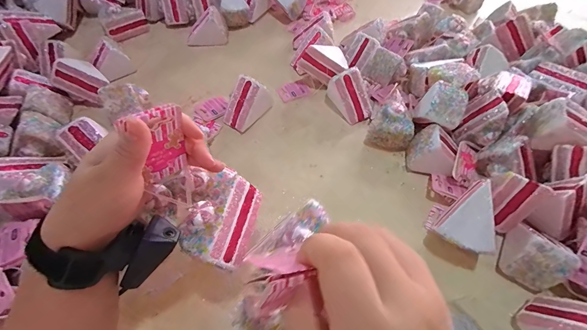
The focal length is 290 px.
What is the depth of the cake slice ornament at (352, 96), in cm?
51.5
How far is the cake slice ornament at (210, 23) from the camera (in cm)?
63.1
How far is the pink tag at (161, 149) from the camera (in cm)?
22.7
